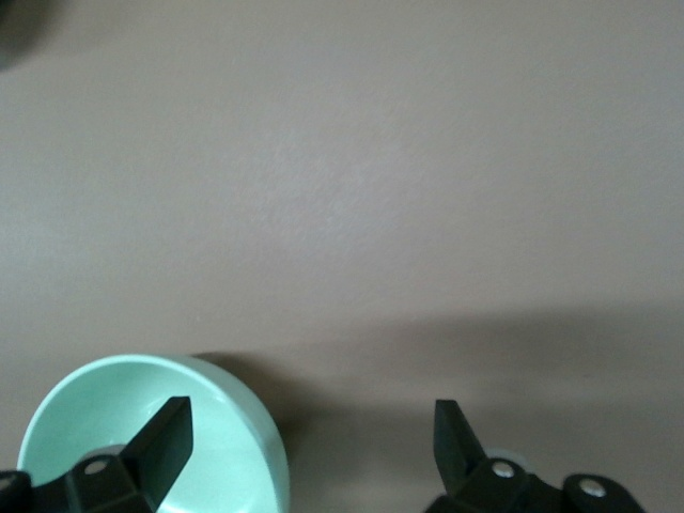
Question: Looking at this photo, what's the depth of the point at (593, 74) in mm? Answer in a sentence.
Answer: The z-distance from the camera to the point at (593, 74) is 199 millimeters.

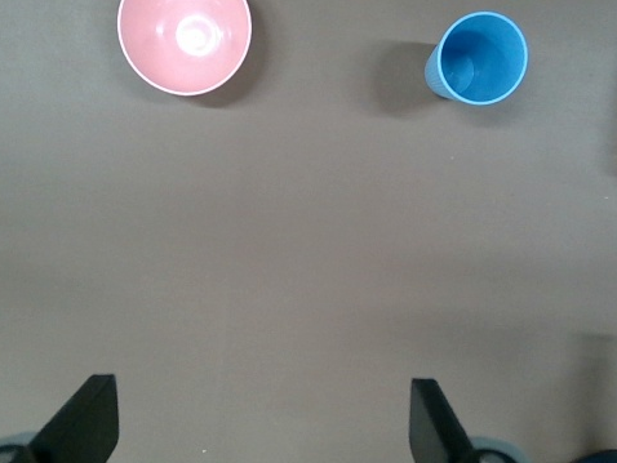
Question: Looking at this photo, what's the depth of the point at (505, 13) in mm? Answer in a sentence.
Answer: The z-distance from the camera to the point at (505, 13) is 540 millimeters.

